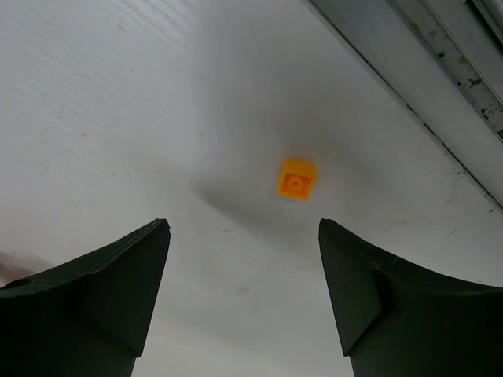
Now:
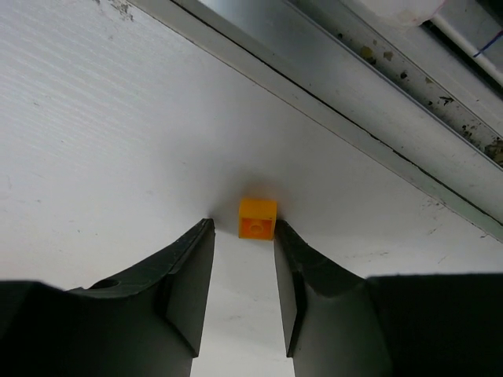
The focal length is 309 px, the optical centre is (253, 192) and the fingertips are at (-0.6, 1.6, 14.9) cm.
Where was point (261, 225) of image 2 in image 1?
[301, 182]
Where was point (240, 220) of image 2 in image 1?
[283, 175]
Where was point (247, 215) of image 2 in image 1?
[291, 171]
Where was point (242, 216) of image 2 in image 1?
[285, 171]
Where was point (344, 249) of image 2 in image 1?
[365, 216]
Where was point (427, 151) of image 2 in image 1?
[452, 127]
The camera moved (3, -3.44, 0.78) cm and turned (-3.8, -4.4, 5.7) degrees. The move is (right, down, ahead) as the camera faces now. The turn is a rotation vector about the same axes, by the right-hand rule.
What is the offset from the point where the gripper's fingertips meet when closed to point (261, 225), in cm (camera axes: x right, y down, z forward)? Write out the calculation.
Match in image 1: (301, 182)
Lens distortion: small
With the camera's turn undone = (301, 182) rotated by (3.8, 4.4, -5.7) degrees = (324, 155)
Disparity in y = 155 − 225 = -70 px
Pixels from centre = 155 − 192 = -37 px
Depth = (focal length × move down − pixels from centre × move ahead) / disparity = (309 × (-3.44) − (-37) × 0.78) / (-70) = (-1062.96 − (-28.86)) / (-70) = -1034.1 / (-70) = 14.8 cm
Right of the camera = (x − centre x) × depth / focal length = (261 − 253) × 14.8 / 309 = 0.4 cm
Down from the camera = (y − centre y) × depth / focal length = (225 − 192) × 14.8 / 309 = 1.6 cm
Offset = (right, down, depth) − fingertips = (0.4, 1.6, 14.8) − (-0.6, 1.6, 14.9) = (1.0, 0.0, -0.1) cm
If I closed now, would that point be between the fingertips? yes
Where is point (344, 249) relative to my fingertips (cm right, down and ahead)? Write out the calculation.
Match in image 1: (365, 216)
Lens distortion: small
With the camera's turn undone = (365, 216) rotated by (3.8, 4.4, -5.7) degrees = (393, 183)
Disparity in y = 183 − 249 = -66 px
Pixels from centre = 183 − 192 = -9 px
Depth = (focal length × move down − pixels from centre × move ahead) / disparity = (309 × (-3.44) − (-9) × 0.78) / (-66) = (-1062.96 − (-7.02)) / (-66) = -1055.94 / (-66) = 16.0 cm
Right of the camera = (x − centre x) × depth / focal length = (344 − 253) × 16.0 / 309 = 4.7 cm
Down from the camera = (y − centre y) × depth / focal length = (249 − 192) × 16.0 / 309 = 3.0 cm
Offset = (right, down, depth) − fingertips = (4.7, 3.0, 16.0) − (-0.6, 1.6, 14.9) = (5.3, 1.4, 1.1) cm
If I closed now, would that point be between the fingertips? no
